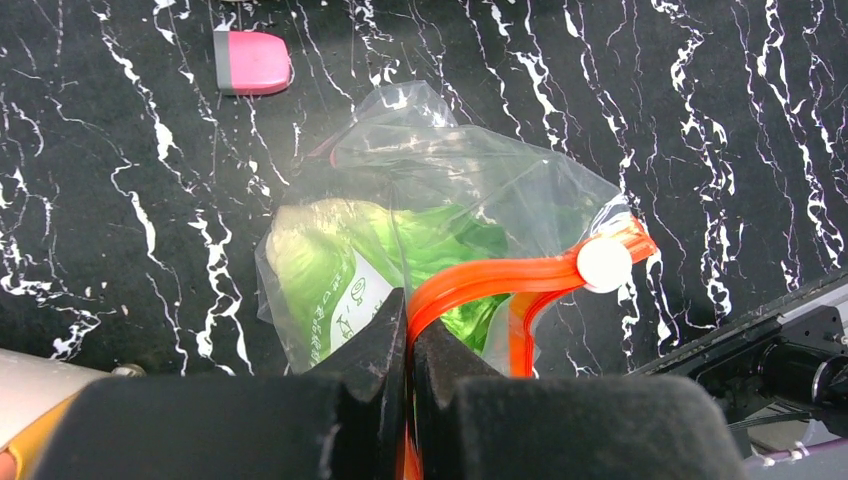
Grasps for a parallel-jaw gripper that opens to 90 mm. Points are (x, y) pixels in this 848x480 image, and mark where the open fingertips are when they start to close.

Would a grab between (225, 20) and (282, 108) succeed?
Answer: Yes

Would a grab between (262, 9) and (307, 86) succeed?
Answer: No

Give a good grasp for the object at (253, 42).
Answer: [[204, 66], [303, 70]]

